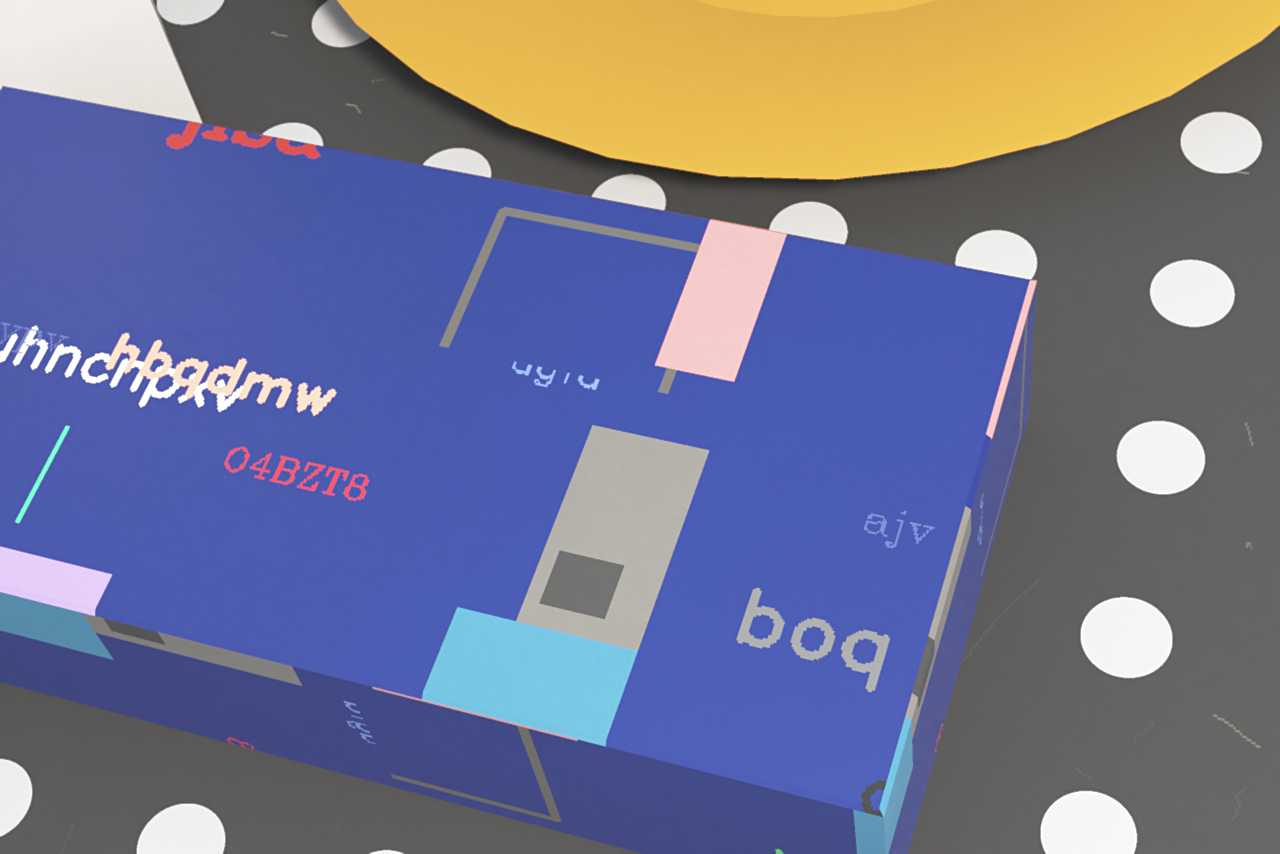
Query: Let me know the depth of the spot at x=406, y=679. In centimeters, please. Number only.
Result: 30.7
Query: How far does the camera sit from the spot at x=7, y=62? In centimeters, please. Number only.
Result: 38.2
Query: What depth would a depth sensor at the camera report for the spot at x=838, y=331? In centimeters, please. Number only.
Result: 33.0
